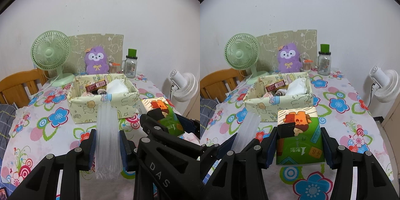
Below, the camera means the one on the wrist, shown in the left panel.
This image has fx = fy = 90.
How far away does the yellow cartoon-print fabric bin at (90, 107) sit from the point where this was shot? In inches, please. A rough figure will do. Its depth is about 10 inches.
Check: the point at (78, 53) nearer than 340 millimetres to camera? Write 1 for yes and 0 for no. 0
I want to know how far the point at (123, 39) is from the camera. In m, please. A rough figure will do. Somewhere near 0.55 metres.
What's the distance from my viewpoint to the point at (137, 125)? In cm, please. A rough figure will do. 27 centimetres, roughly.
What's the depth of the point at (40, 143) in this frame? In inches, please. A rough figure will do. That's 9 inches.
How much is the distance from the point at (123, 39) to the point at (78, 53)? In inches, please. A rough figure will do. It's about 13 inches.
